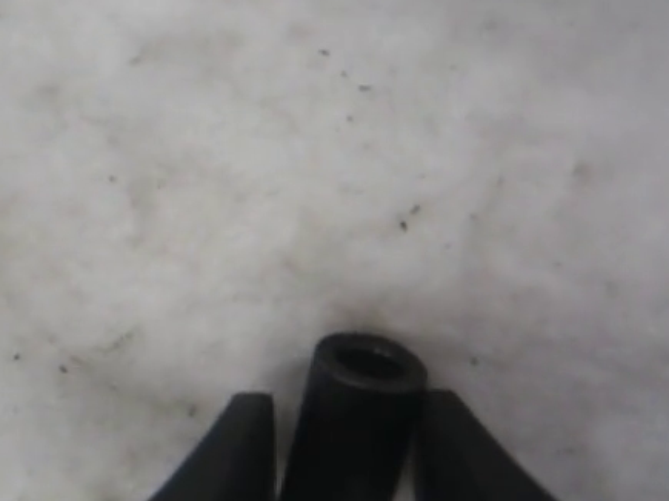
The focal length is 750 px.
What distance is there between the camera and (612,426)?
0.413 ft

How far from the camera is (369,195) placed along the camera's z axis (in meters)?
0.118

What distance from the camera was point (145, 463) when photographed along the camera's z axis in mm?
135

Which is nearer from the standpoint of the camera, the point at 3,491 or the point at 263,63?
the point at 263,63

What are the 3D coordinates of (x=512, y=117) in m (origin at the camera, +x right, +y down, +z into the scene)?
(0.027, -0.020, 0.112)

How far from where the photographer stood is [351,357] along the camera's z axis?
11.7 centimetres

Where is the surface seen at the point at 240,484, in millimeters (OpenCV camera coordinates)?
(-11, 27, 89)

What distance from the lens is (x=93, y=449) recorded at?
13.5cm

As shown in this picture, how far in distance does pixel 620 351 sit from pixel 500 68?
50 millimetres

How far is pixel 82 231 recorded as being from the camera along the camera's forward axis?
12.3cm

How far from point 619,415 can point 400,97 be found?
6.4 centimetres

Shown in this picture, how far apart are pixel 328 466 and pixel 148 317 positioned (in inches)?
1.54

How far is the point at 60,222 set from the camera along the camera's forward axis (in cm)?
12.3

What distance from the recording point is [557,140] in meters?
0.113

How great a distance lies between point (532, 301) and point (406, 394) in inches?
1.06

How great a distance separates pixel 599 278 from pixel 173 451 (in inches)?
3.07

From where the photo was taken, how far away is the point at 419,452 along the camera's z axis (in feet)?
0.367

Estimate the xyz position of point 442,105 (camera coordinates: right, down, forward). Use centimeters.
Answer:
(1.6, -2.2, 11.3)

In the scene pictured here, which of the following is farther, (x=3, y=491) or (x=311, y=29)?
(x=3, y=491)

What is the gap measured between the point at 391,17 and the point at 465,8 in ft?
0.035
